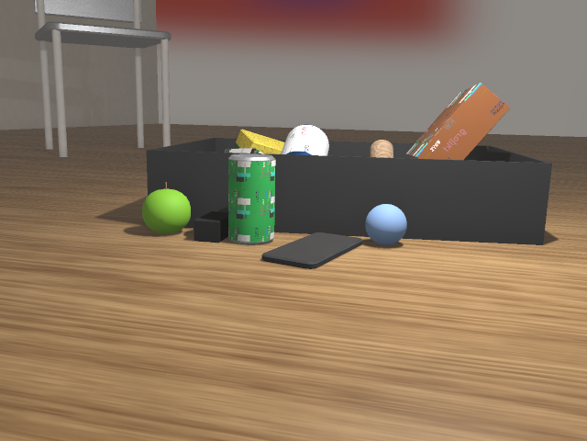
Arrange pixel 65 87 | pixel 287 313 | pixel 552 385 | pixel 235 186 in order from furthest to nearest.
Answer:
1. pixel 65 87
2. pixel 235 186
3. pixel 287 313
4. pixel 552 385

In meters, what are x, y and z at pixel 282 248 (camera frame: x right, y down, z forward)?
(-0.015, 0.037, 0.734)

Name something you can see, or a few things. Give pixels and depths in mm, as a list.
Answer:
- can (251, 198): 766 mm
- ball (385, 224): 768 mm

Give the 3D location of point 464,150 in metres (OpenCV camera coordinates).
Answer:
(0.288, -0.118, 0.943)

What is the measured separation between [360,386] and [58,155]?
192.4 cm

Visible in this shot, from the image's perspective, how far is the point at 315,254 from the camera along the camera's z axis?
0.706 meters

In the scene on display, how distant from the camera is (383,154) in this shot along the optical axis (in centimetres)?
98.4

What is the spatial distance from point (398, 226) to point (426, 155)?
231mm

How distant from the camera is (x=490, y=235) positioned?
2.712 ft

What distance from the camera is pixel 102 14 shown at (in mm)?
2338

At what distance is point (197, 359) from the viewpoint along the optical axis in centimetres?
42.5

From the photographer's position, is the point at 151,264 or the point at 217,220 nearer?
the point at 151,264

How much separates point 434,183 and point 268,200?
9.73 inches

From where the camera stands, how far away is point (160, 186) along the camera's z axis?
0.874m

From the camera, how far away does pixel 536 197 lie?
0.808m

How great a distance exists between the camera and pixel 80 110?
4.626 metres

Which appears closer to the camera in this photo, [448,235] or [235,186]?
[235,186]

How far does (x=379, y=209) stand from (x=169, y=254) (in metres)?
0.292
